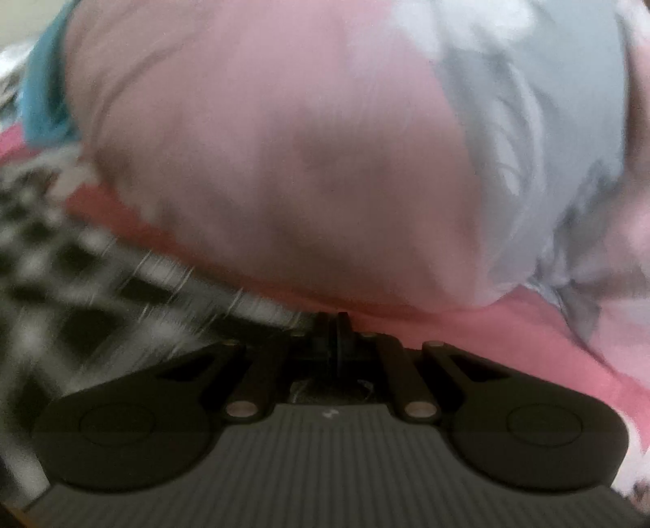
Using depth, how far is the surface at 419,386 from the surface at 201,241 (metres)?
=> 0.106 m
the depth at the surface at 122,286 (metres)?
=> 0.144 m
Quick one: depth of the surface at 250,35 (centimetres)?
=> 9.2 cm
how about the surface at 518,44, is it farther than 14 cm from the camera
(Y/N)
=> N
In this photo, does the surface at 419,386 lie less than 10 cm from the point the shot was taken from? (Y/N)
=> Y
